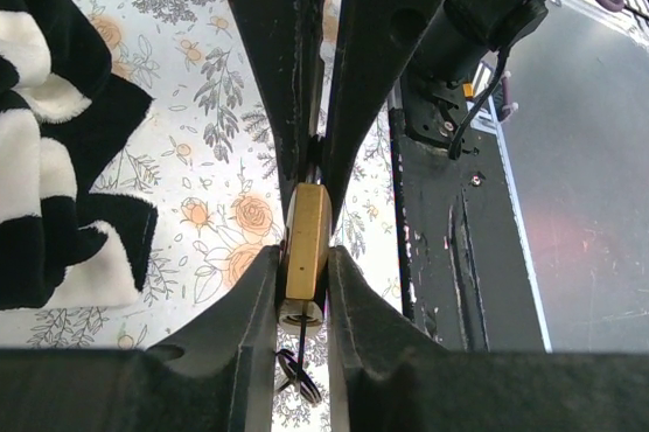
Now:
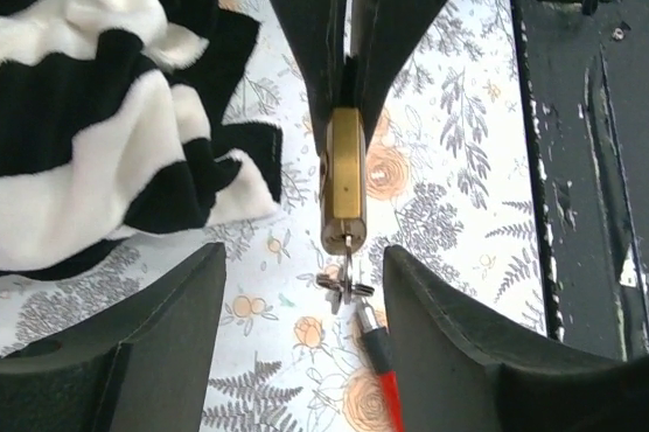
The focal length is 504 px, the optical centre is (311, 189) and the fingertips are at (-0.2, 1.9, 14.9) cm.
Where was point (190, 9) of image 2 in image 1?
[79, 64]
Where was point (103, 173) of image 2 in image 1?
out of view
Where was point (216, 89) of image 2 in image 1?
[90, 153]
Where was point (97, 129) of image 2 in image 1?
out of view
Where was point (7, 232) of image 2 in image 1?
out of view
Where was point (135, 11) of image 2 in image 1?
[17, 43]
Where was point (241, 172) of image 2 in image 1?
[104, 247]
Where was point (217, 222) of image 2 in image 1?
[58, 305]
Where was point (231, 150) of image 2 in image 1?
[96, 220]
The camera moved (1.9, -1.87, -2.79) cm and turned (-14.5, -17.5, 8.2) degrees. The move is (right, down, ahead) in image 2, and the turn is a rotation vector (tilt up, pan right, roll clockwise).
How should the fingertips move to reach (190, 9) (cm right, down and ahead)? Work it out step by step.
Match in image 1: (79, 64)
Lens distortion: small
Without the rotation = (79, 64) rotated by (14.5, 17.5, -8.2) degrees = (211, -39)
Shift in y = -39 - 9 = -48 px
Pixels from centre = -39 - 189 = -228 px
Depth = (focal length * move down - pixels from centre * move ahead) / shift = (504 * (-1.87) - (-228) * (-2.79)) / (-48) = (-942.48 - 636.12) / (-48) = -1578.6 / (-48) = 32.9 cm
Right of the camera = (x - centre x) * depth / focal length = (190 - 311) * 32.9 / 504 = -7.9 cm
Down from the camera = (y - centre y) * depth / focal length = (9 - 189) * 32.9 / 504 = -11.8 cm
From the fingertips = (right, down, depth) - fingertips = (-7.9, -11.8, 32.9) - (-0.2, 1.9, 14.9) = (-7.7, -13.7, 18.0) cm
Would closing now pinch that exact spot? no
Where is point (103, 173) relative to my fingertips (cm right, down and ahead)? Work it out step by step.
Match in image 1: out of view, so can't triangulate
Depth: about 25.4 cm
Right of the camera = (x - centre x) * depth / focal length = (103 - 311) * 25.4 / 504 = -10.5 cm
Down from the camera = (y - centre y) * depth / focal length = (173 - 189) * 25.4 / 504 = -0.8 cm
From the fingertips = (right, down, depth) - fingertips = (-10.5, -0.8, 25.4) - (-0.2, 1.9, 14.9) = (-10.3, -2.7, 10.5) cm
Would closing now pinch that exact spot? no
